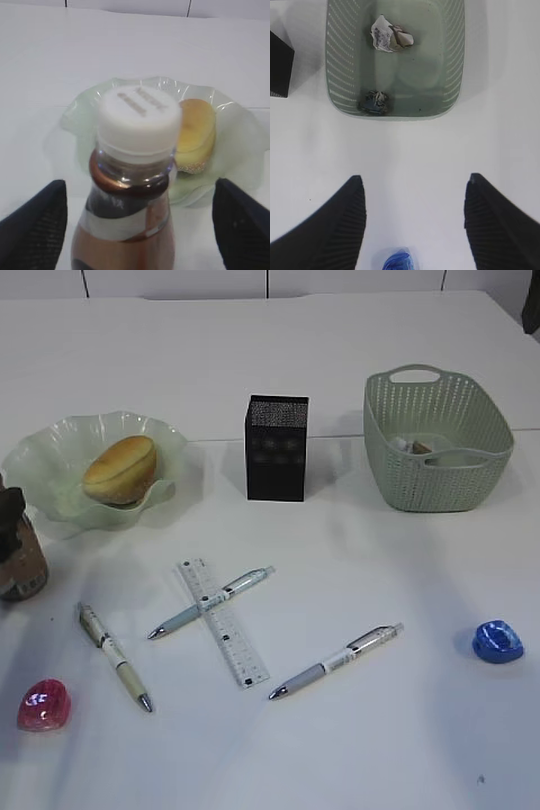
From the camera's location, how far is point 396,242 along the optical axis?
37.4cm

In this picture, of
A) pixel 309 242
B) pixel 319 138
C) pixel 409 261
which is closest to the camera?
pixel 309 242

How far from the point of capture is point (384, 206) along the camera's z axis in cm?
37.9

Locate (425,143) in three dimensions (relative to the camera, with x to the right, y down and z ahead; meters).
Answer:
(0.029, 0.011, 0.383)

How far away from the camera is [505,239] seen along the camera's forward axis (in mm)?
74

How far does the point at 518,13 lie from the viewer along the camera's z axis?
395 mm

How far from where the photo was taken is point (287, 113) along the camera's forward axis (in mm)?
400

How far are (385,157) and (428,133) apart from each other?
0.069m

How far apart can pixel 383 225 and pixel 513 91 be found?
0.257 metres

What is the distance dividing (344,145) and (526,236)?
0.338m

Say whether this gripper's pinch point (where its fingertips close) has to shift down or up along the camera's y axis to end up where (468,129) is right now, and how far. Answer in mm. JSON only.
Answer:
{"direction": "up", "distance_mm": 28}

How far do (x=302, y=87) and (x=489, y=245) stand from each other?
1.224 feet

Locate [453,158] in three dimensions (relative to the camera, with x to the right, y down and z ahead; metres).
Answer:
(0.066, 0.032, 0.379)

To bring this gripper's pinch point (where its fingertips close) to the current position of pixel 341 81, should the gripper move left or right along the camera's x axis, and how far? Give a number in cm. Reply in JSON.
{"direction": "left", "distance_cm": 8.4}

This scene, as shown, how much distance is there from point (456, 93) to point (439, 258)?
0.216 metres

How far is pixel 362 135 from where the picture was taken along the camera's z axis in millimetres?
390

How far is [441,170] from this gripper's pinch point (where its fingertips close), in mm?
262

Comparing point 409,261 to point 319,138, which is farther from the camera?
point 319,138

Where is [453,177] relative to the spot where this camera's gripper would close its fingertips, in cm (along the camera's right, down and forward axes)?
(6.3, 3.7, 25.4)

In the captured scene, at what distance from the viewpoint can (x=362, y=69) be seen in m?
0.397

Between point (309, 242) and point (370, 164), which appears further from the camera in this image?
point (370, 164)

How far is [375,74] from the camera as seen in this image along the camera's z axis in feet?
1.296

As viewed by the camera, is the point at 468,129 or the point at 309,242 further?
the point at 468,129

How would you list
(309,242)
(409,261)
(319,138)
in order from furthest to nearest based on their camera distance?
(319,138) → (409,261) → (309,242)

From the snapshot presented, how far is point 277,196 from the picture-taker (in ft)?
1.279

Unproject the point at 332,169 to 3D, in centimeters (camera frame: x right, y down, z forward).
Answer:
(-10.0, 4.8, 38.8)

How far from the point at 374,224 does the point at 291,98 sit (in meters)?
0.212
